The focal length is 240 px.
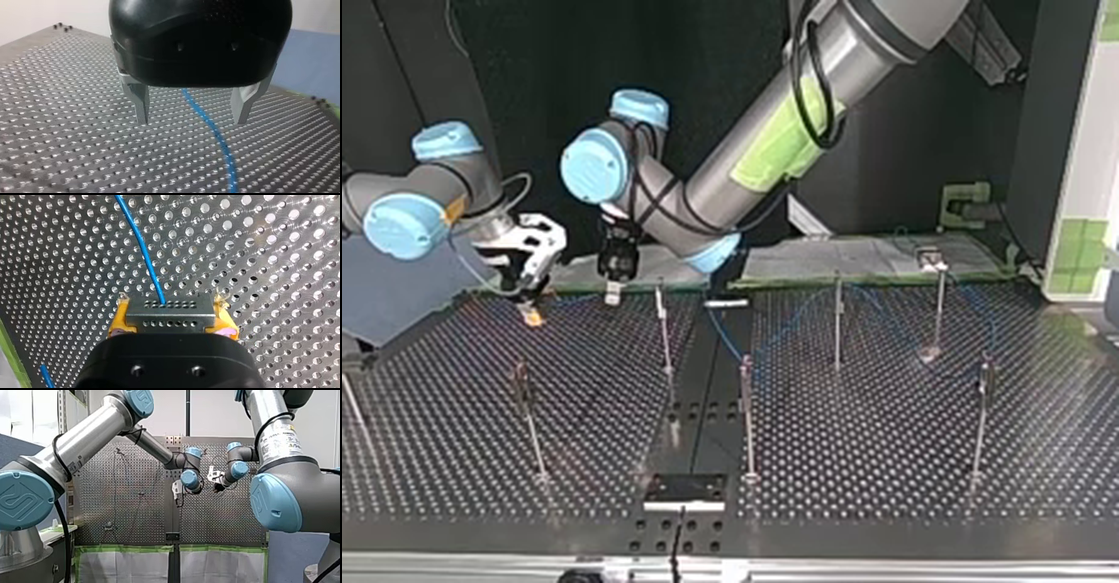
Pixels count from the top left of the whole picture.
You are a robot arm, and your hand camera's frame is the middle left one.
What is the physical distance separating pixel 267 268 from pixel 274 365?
0.12 meters

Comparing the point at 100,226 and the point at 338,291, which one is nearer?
the point at 338,291

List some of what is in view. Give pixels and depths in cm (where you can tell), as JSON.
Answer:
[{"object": "grey connector", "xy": [168, 314], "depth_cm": 11.5}, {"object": "blue cable", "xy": [140, 239]}]

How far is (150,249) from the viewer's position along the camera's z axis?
0.937ft

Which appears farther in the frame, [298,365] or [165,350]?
[298,365]

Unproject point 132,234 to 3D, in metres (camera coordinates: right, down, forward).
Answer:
(-0.044, -0.071, 0.285)

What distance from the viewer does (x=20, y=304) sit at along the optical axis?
1.375 ft

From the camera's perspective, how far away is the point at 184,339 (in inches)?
3.36

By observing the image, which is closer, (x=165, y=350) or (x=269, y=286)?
(x=165, y=350)

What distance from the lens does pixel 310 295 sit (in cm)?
24.1

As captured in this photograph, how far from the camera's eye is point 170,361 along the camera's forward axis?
0.251ft

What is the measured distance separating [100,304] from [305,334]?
0.867 feet

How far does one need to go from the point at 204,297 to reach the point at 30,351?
0.46 m

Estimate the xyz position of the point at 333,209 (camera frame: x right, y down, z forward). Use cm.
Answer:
(14.1, -7.2, 20.5)

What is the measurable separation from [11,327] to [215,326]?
47.7 centimetres

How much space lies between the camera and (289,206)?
217 mm

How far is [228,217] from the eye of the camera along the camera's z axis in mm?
238

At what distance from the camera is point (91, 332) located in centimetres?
38.6
